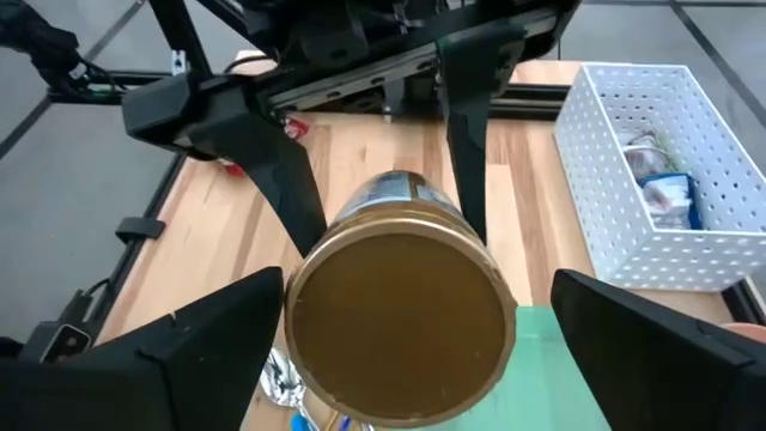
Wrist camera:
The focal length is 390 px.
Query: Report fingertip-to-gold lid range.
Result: 1.3 cm
